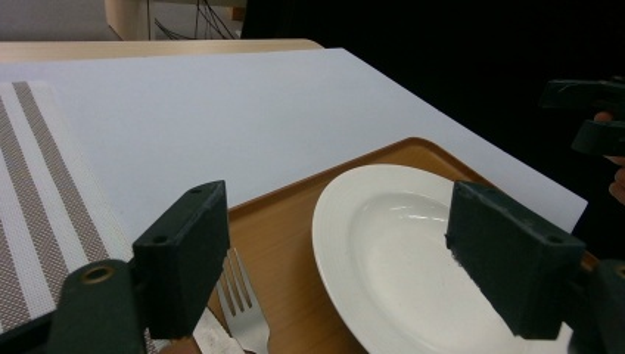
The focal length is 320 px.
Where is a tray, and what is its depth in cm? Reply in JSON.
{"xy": [270, 220], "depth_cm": 27.3}
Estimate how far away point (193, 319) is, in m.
0.073
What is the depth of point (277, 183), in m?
0.316
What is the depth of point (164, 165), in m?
0.291
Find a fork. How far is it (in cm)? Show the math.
Location: (246, 320)
Edges: (223, 311), (255, 298)
Apparent size = √((255 - 223)² + (311 - 298)²) = 35 px
Real size ≈ 2.1 cm
Distance = focal length × real size / apparent size = 320 × 2.1 / 35 = 19.2 cm
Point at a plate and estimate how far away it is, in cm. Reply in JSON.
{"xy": [413, 306], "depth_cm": 24.0}
